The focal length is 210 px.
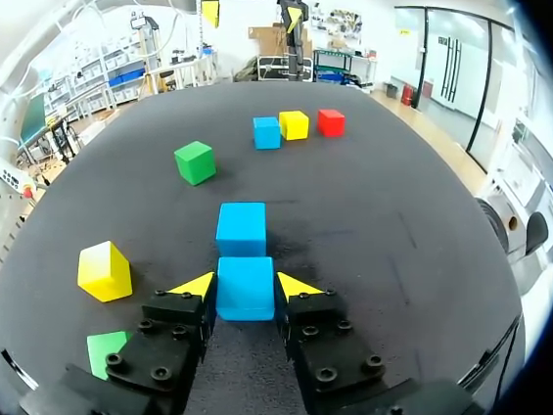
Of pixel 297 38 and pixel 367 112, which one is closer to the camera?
pixel 367 112

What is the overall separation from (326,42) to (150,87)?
3.67 m

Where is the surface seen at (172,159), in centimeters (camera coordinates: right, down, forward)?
(-12.7, -6.0, 22.8)

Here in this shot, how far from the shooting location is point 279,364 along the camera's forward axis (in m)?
0.09

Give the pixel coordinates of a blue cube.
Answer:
(246, 289)

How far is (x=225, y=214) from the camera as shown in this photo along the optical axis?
131 millimetres

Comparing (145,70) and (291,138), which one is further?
(145,70)

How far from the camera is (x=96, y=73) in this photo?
246.5 centimetres

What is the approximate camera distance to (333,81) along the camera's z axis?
336.9 cm

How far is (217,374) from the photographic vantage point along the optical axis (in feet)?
0.28

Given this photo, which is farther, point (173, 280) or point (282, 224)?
point (282, 224)

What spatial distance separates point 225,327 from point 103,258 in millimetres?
90

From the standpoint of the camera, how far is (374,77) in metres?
3.55

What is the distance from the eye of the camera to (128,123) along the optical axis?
0.33m

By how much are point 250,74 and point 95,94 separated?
359.5cm

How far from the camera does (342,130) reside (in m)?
0.27

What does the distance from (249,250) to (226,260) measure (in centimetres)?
2.2

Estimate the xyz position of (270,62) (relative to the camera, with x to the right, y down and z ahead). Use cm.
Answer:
(-2.9, -248.7, 291.7)
